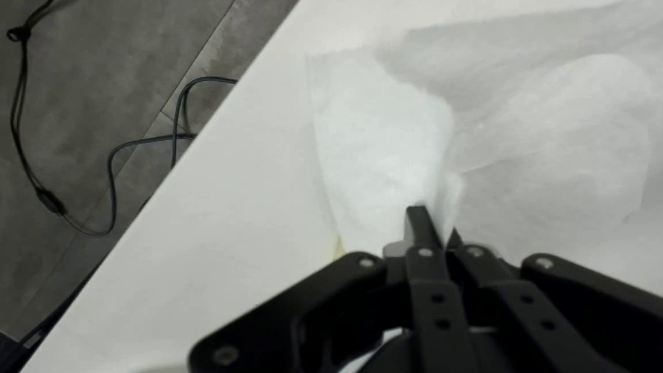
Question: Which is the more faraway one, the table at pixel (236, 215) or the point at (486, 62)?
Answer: The table at pixel (236, 215) sits farther back.

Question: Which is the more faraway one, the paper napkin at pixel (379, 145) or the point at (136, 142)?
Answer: The point at (136, 142) sits farther back.

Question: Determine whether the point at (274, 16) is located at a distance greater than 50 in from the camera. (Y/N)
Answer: N

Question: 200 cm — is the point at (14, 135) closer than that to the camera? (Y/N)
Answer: Y

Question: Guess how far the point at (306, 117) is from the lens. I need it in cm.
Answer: Approximately 18.3 cm.

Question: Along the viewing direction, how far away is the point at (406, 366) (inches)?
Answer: Roughly 3.2 in.

